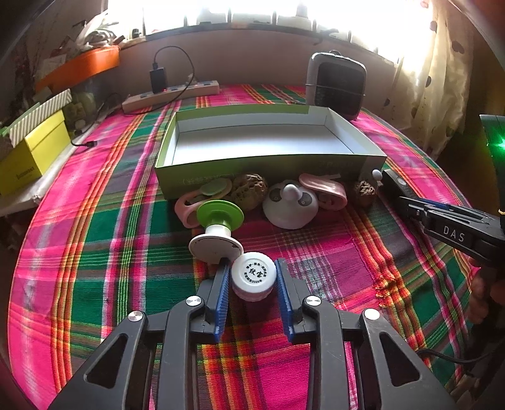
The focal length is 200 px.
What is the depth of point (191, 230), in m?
0.15
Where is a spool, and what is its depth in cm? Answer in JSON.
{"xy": [220, 218], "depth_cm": 12.7}
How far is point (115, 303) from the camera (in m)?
0.10
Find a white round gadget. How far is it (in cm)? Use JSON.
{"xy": [253, 271], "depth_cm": 10.9}
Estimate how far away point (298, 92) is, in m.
0.47
